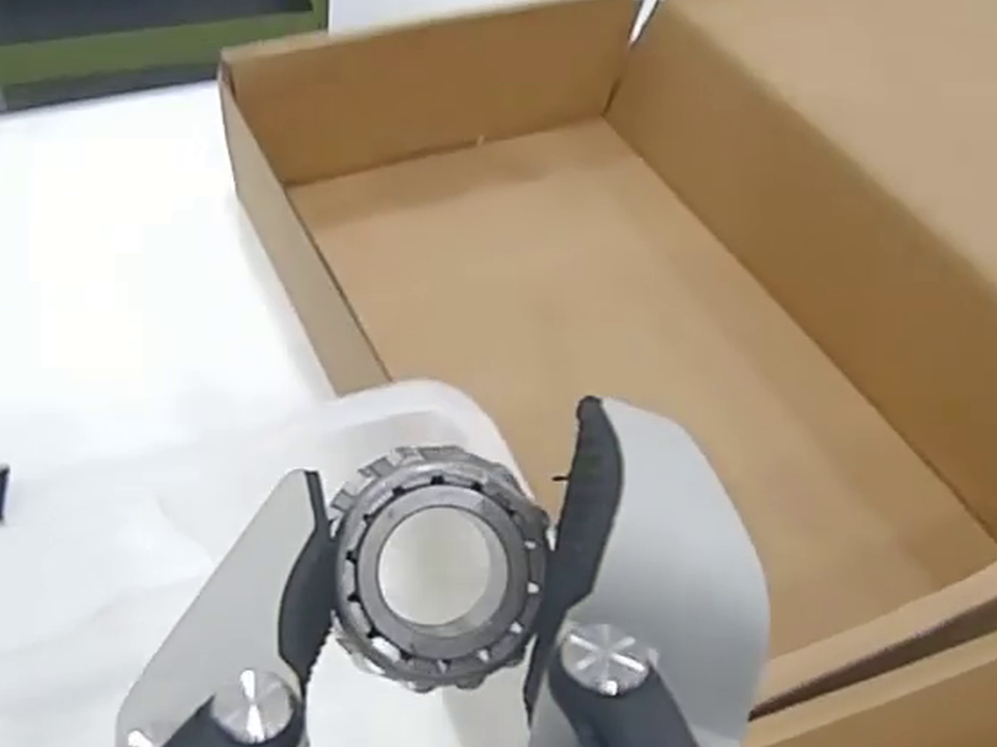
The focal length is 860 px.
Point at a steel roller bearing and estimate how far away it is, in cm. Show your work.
Position in the image: (464, 649)
Edge pixels: (441, 446), (441, 687)
Apparent size = 687 - 446 = 241 px
Actual size ≈ 3.4 cm
Distance = focal length * actual size / apparent size = 860 * 3.4 / 241 = 12.1 cm
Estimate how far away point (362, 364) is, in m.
0.278
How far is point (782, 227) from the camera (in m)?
0.360
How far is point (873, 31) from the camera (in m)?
0.359
